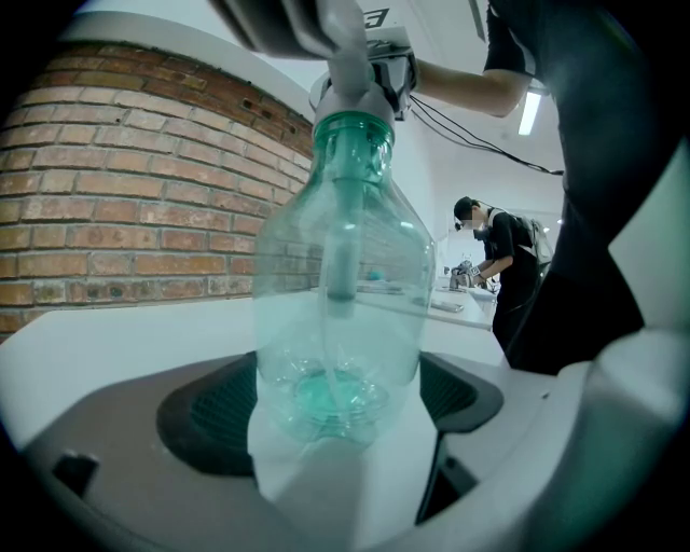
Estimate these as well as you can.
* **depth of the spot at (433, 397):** 2.5 inches
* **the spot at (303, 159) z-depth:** 21.5 inches
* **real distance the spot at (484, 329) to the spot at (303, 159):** 31.3 inches
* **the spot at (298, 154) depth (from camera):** 20.7 inches
